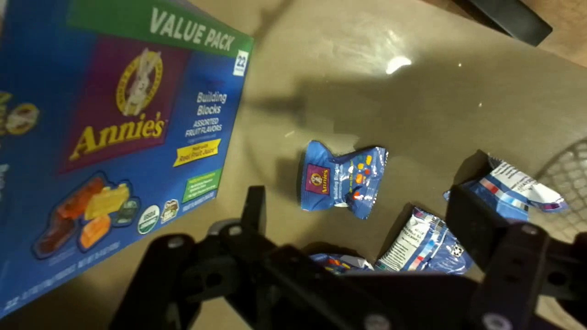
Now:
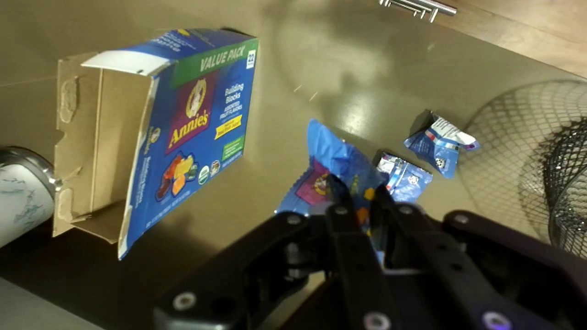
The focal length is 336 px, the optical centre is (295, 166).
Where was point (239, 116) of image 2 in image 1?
[216, 141]
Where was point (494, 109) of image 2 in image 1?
[577, 157]
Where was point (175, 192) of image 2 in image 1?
[86, 244]
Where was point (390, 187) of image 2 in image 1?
[423, 258]
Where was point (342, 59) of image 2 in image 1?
[366, 74]
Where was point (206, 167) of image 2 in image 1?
[155, 208]
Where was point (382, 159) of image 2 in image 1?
[413, 217]
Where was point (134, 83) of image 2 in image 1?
hidden
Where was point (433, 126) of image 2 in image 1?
[494, 173]
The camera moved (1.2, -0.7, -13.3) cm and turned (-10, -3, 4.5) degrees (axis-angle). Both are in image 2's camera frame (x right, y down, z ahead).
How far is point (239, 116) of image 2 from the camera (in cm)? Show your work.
In image 1: (216, 141)
Lens distortion: small
Without the rotation = (216, 141) rotated by (10, 3, -4.5) degrees = (228, 87)
Disparity in y = 87 − 116 = -29 px
Pixels from centre = 87 − 166 = -79 px
Depth = (focal length × move down − pixels from centre × move ahead) ÷ disparity = (336 × (-0.7) − (-79) × (-13.3)) ÷ (-29) = (-235.2 − 1050.7) ÷ (-29) = -1285.9 ÷ (-29) = 44.3 cm
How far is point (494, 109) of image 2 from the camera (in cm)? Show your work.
In image 1: (577, 157)
Lens distortion: small
Without the rotation = (577, 157) rotated by (10, 3, -4.5) degrees = (613, 71)
Disparity in x = 613 − 494 = 119 px
Pixels from centre = 613 − 295 = 318 px
Depth = (focal length × move right − pixels from centre × move ahead) ÷ disparity = (336 × 1.2 − 318 × (-13.3)) ÷ 119 = (403.2 − (-4229.4)) ÷ 119 = 4632.6 ÷ 119 = 38.9 cm
